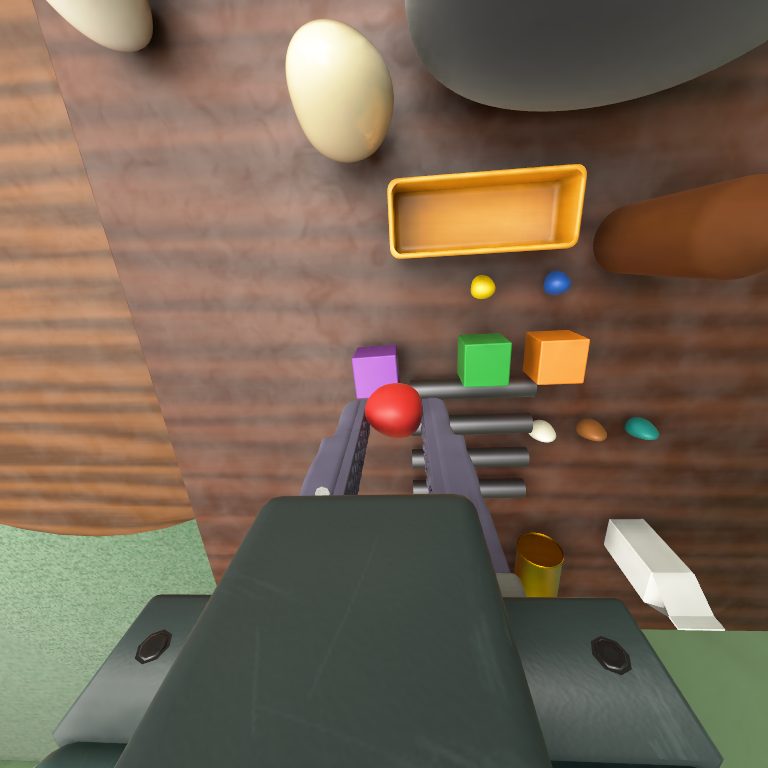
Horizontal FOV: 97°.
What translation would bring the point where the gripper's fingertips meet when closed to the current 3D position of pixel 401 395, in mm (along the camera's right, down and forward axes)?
(2, -10, -23)

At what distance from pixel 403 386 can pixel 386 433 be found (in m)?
0.022

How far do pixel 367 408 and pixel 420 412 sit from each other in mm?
23

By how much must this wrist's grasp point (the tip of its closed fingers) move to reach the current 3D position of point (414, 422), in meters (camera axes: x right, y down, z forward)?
(0.008, 0.001, -0.024)

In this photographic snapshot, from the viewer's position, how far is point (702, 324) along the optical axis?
1.274 feet

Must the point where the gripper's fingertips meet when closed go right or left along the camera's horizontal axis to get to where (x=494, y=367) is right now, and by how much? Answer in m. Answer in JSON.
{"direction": "right", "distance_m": 0.115}

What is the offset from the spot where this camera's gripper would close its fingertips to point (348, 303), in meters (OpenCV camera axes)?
(-0.048, -0.111, 0.234)

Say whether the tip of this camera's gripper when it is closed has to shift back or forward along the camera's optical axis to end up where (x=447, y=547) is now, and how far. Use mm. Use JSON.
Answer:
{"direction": "back", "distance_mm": 129}

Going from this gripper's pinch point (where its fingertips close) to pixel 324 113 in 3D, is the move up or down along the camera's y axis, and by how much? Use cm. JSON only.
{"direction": "up", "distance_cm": 20.4}

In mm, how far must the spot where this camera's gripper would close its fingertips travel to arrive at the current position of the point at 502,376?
240

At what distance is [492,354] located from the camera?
0.363 meters

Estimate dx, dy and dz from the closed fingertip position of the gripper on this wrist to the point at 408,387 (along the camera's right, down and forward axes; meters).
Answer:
(0.005, -0.014, -0.017)

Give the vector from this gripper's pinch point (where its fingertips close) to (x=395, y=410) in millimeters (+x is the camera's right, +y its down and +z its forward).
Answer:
(-1, -4, -26)

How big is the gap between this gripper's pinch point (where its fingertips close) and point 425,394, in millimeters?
245

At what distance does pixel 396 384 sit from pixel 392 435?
0.023 metres

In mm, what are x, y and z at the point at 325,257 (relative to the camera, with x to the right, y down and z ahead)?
(-67, -145, 385)

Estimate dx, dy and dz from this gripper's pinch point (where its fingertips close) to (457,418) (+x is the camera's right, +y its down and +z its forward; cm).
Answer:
(8.7, 2.8, 25.8)

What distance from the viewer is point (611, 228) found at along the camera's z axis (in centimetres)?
33.1

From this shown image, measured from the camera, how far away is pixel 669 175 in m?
0.340

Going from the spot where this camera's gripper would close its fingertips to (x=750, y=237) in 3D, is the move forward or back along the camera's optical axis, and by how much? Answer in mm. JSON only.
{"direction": "forward", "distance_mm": 42}
